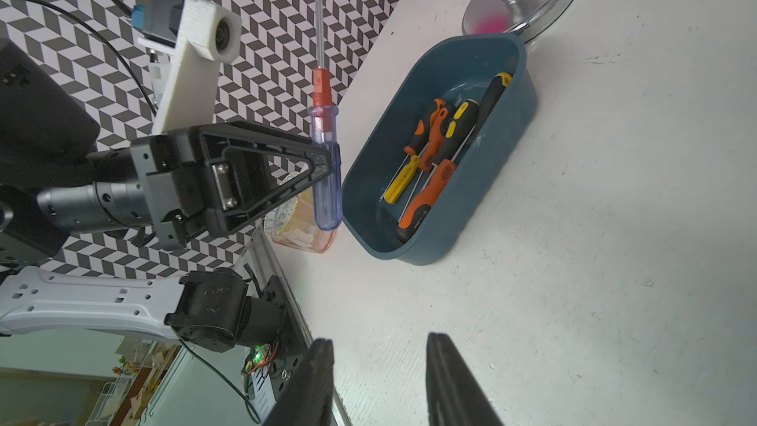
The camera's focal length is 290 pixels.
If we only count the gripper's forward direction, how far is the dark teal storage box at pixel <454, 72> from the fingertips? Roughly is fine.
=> 13 inches
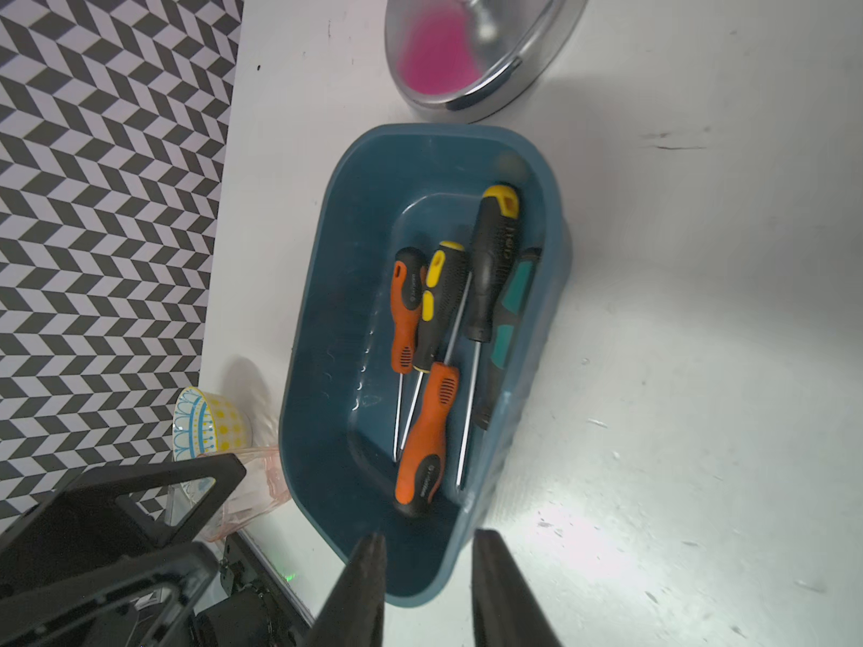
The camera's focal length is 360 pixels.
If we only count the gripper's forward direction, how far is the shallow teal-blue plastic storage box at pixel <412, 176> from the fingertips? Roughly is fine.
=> 8 inches
